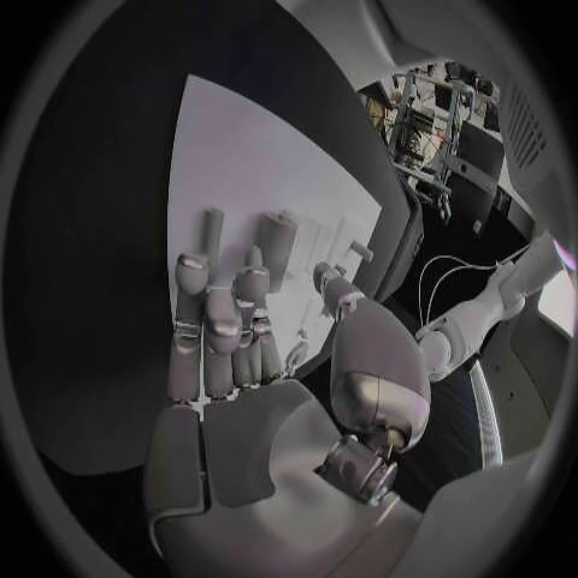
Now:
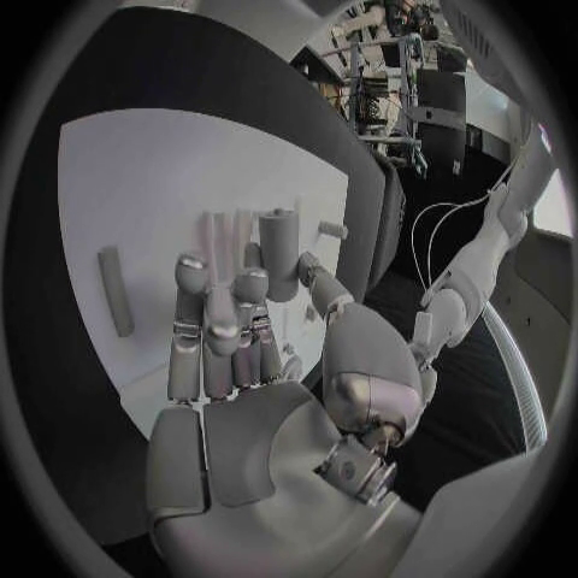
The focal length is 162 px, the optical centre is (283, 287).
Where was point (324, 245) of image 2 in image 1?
[349, 259]
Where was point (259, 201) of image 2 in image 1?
[318, 213]
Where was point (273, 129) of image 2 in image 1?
[340, 159]
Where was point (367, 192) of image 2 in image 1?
[392, 223]
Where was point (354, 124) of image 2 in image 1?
[393, 150]
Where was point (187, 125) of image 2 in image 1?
[288, 137]
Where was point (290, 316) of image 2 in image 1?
[312, 308]
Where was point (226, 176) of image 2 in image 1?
[304, 187]
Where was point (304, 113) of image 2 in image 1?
[363, 151]
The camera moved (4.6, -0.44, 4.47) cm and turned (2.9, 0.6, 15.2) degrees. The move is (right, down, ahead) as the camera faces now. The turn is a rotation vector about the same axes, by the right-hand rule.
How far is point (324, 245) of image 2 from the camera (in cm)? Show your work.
In image 1: (349, 259)
Lens distortion: too large to triangulate
Estimated depth ≈ 26.7 cm
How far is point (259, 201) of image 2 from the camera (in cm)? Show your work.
In image 1: (318, 213)
Lens distortion: too large to triangulate
Estimated depth ≈ 15.0 cm
